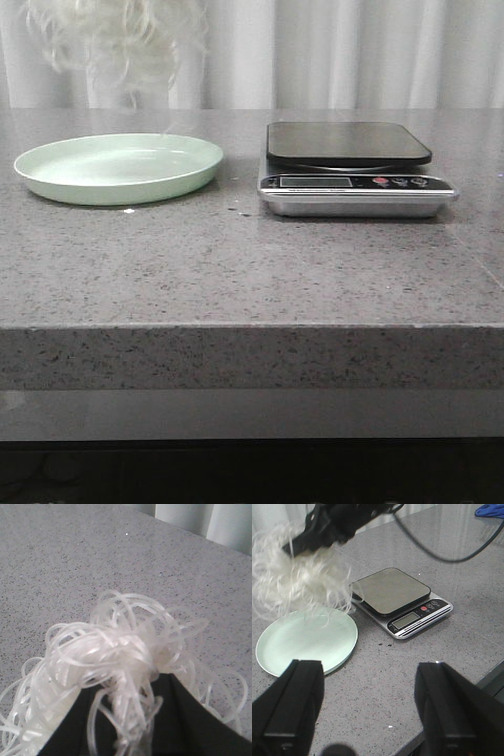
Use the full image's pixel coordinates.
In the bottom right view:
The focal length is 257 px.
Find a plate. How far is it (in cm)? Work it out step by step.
Location: (308, 640)
Edges: (256, 644), (357, 639)
Size in pixels = √((357 - 256)² + (644 - 639)²) = 101 px
Physical size ≈ 18.3 cm
Depth = focal length · physical size / size in pixels = 257 · 18.3 / 101 = 46.6 cm
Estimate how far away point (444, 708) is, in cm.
8.6
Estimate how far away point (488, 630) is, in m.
0.483
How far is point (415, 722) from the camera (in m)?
0.356
